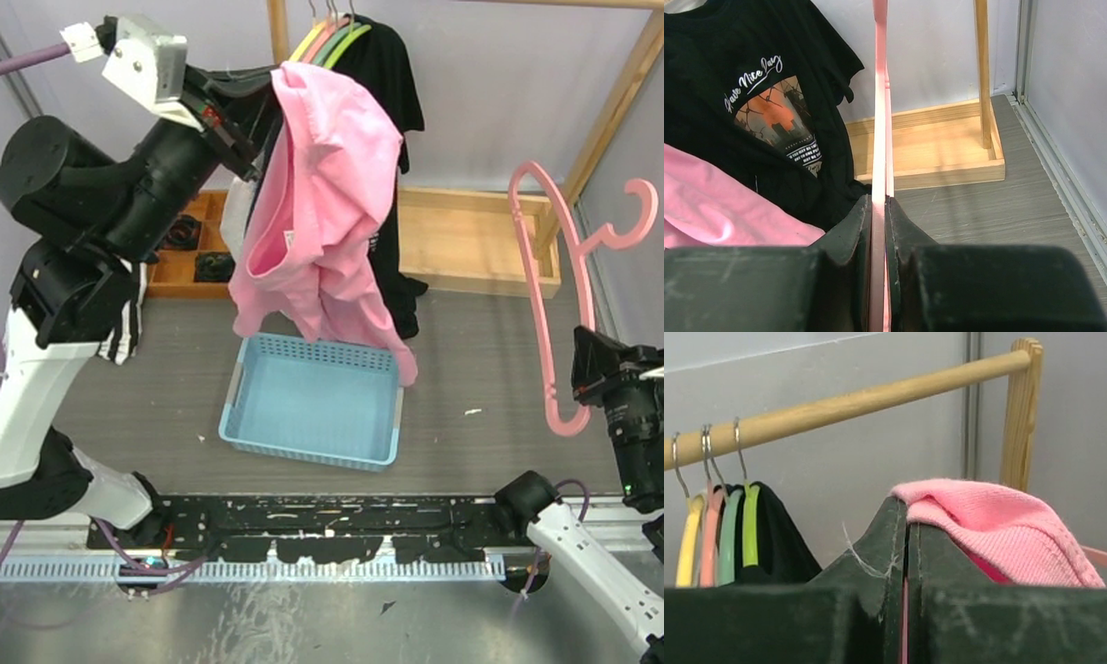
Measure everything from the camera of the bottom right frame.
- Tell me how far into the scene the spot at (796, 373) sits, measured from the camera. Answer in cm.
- ~69.8 centimeters
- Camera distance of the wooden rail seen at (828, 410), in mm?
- ~478 millimeters
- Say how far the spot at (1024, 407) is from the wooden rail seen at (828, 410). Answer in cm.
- ~31.4 centimeters
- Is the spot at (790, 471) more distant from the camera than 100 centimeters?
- no
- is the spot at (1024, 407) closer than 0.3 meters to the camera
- no
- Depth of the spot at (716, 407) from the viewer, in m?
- ~0.643 meters
